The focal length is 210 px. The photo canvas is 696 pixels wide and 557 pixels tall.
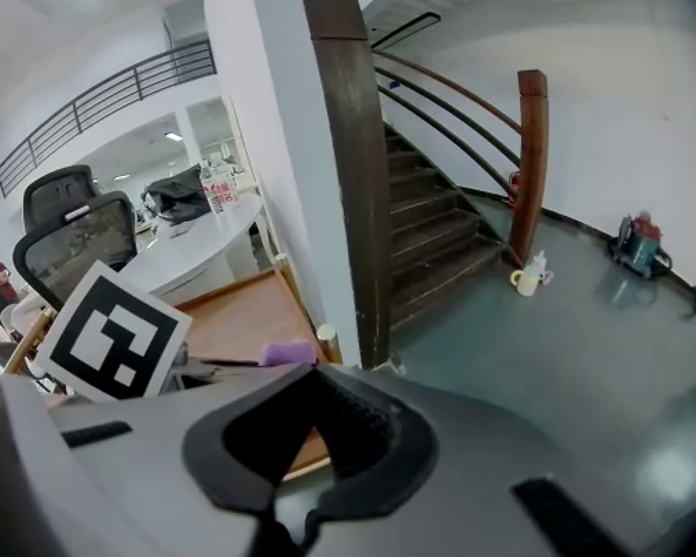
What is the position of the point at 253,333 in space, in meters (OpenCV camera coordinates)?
(-0.153, 0.094, 0.316)

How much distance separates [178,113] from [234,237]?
412.9 cm

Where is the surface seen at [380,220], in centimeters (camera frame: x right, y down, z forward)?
(8.6, -14.8, 52.7)

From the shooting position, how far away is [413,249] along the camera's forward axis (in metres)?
1.190

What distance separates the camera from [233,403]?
6.0cm

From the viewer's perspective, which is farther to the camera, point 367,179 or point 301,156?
point 367,179

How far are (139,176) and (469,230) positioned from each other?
5057mm

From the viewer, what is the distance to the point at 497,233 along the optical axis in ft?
4.420

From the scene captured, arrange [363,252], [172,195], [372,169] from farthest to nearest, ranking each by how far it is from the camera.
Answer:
[172,195] → [363,252] → [372,169]

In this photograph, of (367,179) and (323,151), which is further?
(367,179)

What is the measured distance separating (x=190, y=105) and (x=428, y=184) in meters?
4.048

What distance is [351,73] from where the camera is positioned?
0.321 metres

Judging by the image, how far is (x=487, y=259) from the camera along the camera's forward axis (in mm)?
1244

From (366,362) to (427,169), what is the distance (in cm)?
154.0

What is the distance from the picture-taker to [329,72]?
0.993ft

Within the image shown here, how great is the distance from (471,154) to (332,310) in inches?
62.02

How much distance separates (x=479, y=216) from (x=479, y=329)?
887 mm

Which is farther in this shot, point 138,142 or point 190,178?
point 138,142

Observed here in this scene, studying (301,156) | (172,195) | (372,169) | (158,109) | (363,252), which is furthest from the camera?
(158,109)

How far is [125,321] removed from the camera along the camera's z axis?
0.070m

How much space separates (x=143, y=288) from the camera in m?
0.306

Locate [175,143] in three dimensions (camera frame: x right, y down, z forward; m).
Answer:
(-3.038, -2.429, 2.478)

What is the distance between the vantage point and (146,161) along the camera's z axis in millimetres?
2340
